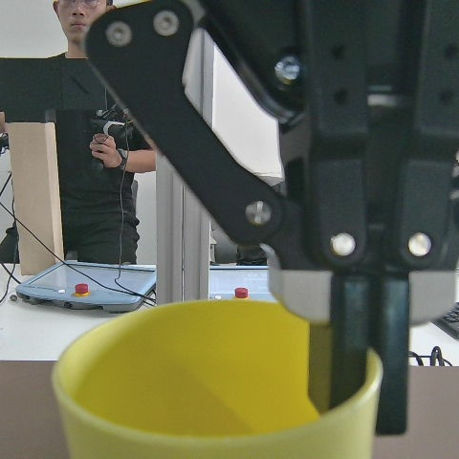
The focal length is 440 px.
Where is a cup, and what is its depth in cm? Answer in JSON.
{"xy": [198, 380], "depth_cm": 14.9}
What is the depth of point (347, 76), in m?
0.11
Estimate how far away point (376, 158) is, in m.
0.12
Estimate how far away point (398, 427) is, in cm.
10.4
